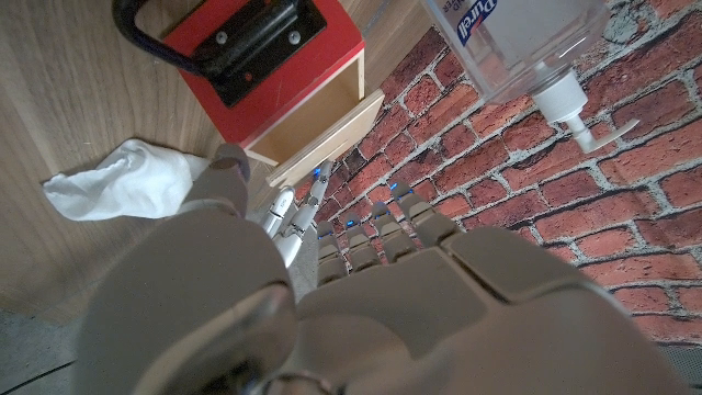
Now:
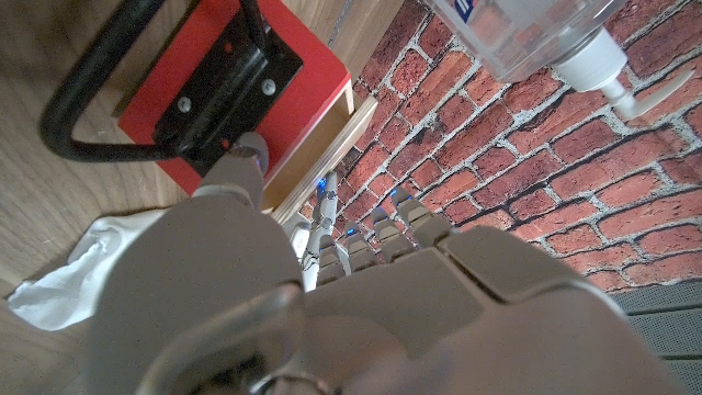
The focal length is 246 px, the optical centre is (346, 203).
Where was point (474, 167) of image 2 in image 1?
[468, 194]
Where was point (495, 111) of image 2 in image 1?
[493, 145]
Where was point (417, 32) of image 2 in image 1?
[434, 60]
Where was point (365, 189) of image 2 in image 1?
[364, 197]
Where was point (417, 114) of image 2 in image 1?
[423, 135]
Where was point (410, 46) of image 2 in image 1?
[427, 72]
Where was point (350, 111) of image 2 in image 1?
[360, 97]
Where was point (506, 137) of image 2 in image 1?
[500, 171]
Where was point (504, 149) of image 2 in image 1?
[497, 183]
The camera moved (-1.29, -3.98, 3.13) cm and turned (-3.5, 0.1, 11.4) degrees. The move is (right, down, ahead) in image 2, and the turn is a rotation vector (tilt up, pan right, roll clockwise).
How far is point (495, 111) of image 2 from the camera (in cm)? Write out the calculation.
In image 1: (493, 145)
Lens distortion: small, but non-square pixels can throw off triangulation
Depth by eye ≈ 51.8 cm
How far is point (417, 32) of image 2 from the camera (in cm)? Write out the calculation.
In image 1: (434, 60)
Lens distortion: small, but non-square pixels can throw off triangulation
Depth by eye ≈ 50.7 cm
